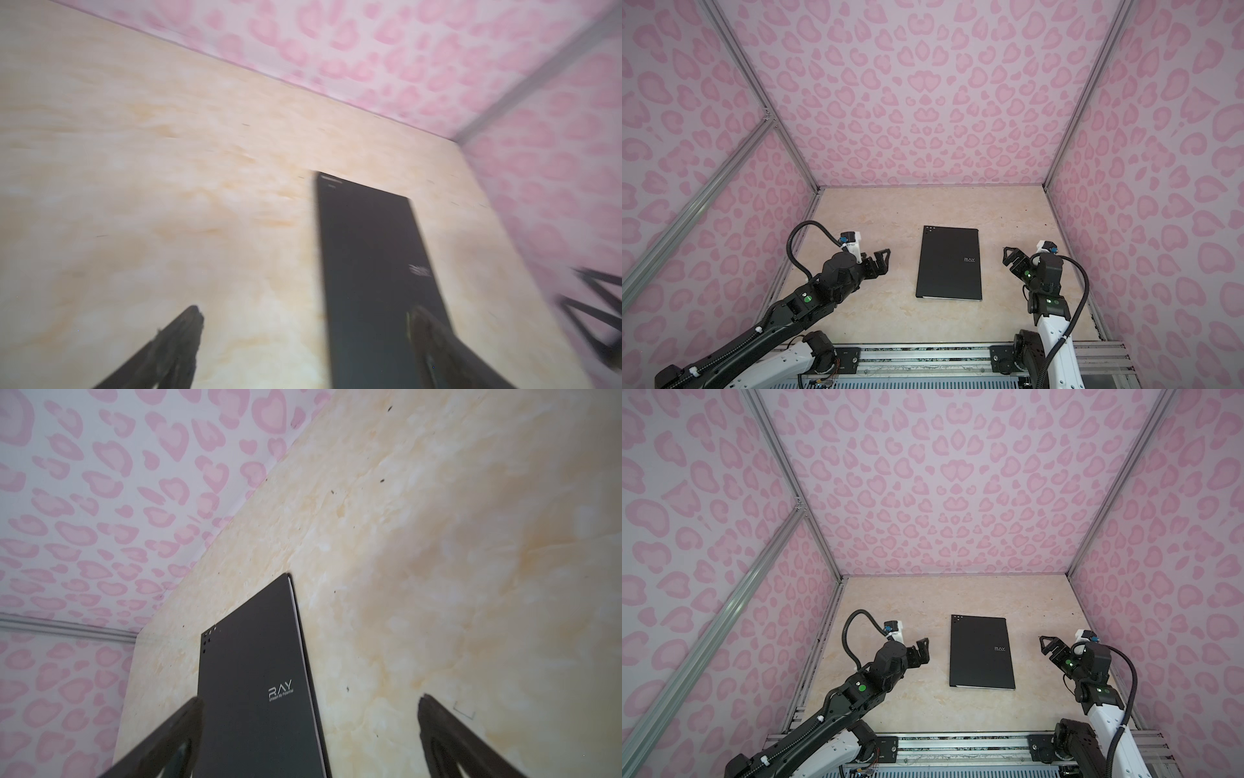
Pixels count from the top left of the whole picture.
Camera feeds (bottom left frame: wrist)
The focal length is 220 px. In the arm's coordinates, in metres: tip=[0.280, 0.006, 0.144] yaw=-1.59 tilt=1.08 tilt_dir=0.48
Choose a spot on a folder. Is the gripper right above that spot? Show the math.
Folder: at (248, 675)
Spot straight below the gripper: (410, 697)
Error right in the picture ≈ -0.223 m
Error up in the picture ≈ 0.023 m
Picture right, in the arm's axes = (cos(yaw), sin(yaw)) = (cos(-1.59), sin(-1.59)) = (-0.019, -1.000)
Picture up, in the arm's axes = (-sin(yaw), cos(yaw)) = (1.000, -0.019)
Move = error right * picture right + error up * picture up = -0.223 * (-0.019, -1.000) + 0.023 * (1.000, -0.019) = (0.027, 0.223) m
New position = tip + move = (0.280, 0.006) + (0.027, 0.223) = (0.307, 0.229) m
Length of the move = sqrt(0.027^2 + 0.223^2) = 0.225 m
Lined up (within 0.02 m)? 0.225 >= 0.02, so no
